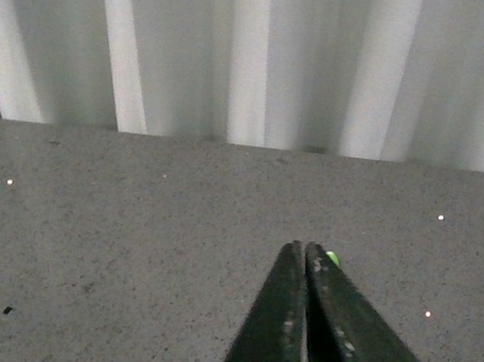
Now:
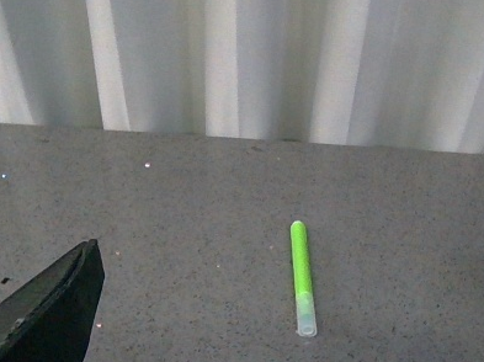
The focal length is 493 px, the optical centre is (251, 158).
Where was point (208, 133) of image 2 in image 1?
[230, 140]
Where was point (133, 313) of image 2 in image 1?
[148, 357]
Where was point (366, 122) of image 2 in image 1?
[402, 137]
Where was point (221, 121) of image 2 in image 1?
[245, 128]
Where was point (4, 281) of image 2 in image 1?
[6, 311]
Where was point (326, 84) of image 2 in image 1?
[363, 95]
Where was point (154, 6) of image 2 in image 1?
[178, 2]
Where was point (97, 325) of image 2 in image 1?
out of view
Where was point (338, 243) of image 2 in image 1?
[373, 278]
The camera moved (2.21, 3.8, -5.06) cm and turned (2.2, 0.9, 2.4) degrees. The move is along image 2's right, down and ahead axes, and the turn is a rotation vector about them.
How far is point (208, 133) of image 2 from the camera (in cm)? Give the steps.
Match in image 1: (230, 140)
Lens distortion: small
With the camera's turn undone = (230, 140) rotated by (-2.2, -0.9, -2.4) degrees = (222, 160)
Parallax in y = 160 - 133 = 27 px
Pixels from centre = 160 - 158 = 2 px
Depth = (focal length * move down - pixels from centre * move ahead) / parallax = (493 * 3.8 - 2 * (-5.06)) / 27 = (1873.4 - (-10.12)) / 27 = 1883.52 / 27 = 69.8 cm
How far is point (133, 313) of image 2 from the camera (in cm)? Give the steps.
Match in image 1: (148, 357)
Lens distortion: small
With the camera's turn undone = (148, 357) rotated by (-2.2, -0.9, -2.4) degrees = (147, 384)
Parallax in y = 384 - 313 = 71 px
Pixels from centre = 384 - 158 = 226 px
Depth = (focal length * move down - pixels from centre * move ahead) / parallax = (493 * 3.8 - 226 * (-5.06)) / 71 = (1873.4 - (-1143.56)) / 71 = 3016.96 / 71 = 42.5 cm
